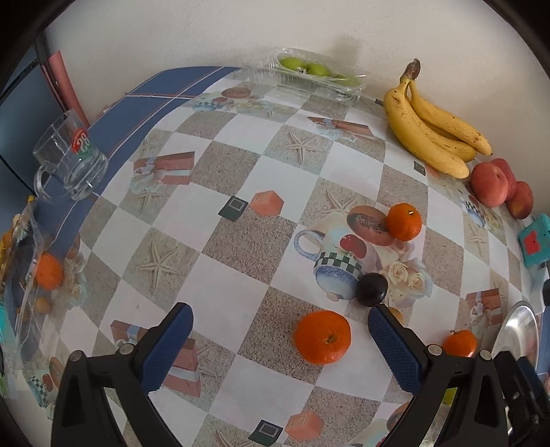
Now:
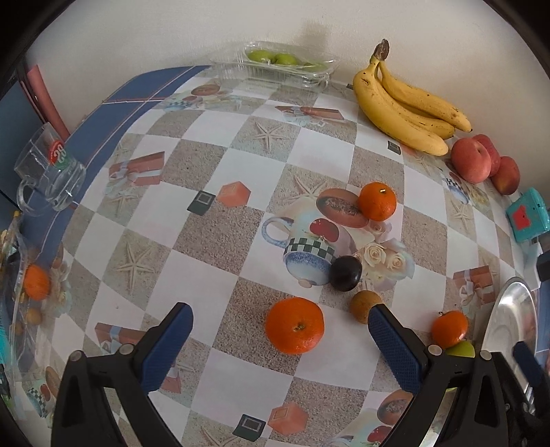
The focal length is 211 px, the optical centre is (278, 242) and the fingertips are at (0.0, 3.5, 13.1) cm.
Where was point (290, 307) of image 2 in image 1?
[320, 319]
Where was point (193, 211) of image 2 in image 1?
[225, 217]
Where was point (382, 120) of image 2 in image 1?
[409, 140]
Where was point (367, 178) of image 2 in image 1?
[394, 197]
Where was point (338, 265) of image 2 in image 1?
[364, 282]
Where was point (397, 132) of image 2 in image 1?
[423, 153]
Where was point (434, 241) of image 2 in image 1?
[451, 263]
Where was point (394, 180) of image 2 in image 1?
[419, 201]
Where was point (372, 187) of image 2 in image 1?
[401, 208]
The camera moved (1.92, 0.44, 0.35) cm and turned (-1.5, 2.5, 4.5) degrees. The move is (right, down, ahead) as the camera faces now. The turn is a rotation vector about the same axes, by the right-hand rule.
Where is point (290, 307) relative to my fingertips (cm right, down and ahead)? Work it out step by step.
Match in image 1: (320, 319)
Lens distortion: too large to triangulate
Depth: about 12.8 cm
Right of the camera: about 0.8 cm
Down from the camera: about 4.1 cm
Offset = (right, down, depth) - fingertips = (0.8, 4.1, 12.8) - (0.0, 3.5, 13.1) = (0.8, 0.6, -0.3) cm
If I closed now, would that point be between the fingertips? yes
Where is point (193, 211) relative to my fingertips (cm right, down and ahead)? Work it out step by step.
Match in image 1: (225, 217)
Lens distortion: too large to triangulate
Depth: about 18.1 cm
Right of the camera: about -7.8 cm
Down from the camera: about -2.8 cm
Offset = (right, down, depth) - fingertips = (-7.8, -2.8, 18.1) - (0.0, 3.5, 13.1) = (-7.8, -6.3, 5.0) cm
If I closed now, would that point be between the fingertips? no
